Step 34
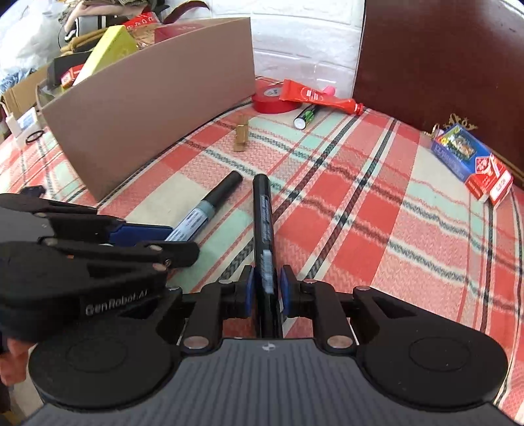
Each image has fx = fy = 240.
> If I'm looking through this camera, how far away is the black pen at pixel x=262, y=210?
18.2 centimetres
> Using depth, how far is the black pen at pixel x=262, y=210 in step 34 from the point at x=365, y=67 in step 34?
29.0 centimetres
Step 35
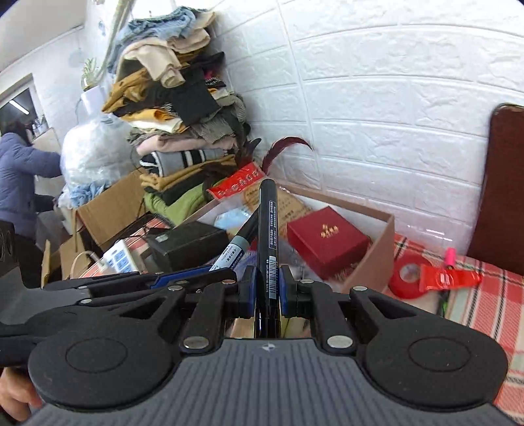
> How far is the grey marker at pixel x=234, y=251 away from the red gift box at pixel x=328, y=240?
13.1 centimetres
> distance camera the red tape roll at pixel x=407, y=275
31.4 centimetres
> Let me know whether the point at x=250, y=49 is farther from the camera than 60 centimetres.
no
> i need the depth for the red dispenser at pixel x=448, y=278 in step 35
27.2 centimetres
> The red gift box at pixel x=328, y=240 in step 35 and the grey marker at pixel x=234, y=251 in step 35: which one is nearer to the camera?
the grey marker
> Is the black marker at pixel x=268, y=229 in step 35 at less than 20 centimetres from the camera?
yes
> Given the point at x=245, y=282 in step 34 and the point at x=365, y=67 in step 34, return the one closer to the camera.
the point at x=245, y=282 in step 34
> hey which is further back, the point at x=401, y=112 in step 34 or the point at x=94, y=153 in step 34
the point at x=401, y=112 in step 34
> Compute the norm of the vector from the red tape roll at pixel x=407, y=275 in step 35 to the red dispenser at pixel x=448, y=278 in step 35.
6.6 centimetres
